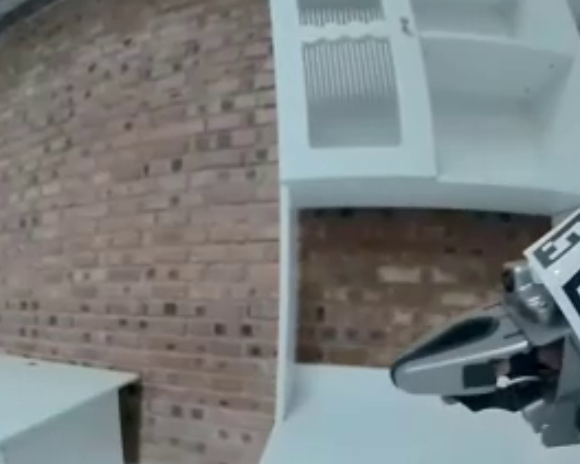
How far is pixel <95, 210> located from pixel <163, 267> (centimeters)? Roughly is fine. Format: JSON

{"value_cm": 35}

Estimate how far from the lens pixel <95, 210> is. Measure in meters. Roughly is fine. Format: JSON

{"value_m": 1.08}

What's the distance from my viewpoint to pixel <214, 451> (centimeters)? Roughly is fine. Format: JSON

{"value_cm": 93}

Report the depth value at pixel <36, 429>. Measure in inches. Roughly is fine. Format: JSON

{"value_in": 20}

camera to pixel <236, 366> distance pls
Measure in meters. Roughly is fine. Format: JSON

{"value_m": 0.97}

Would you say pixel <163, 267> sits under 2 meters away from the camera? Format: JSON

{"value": true}

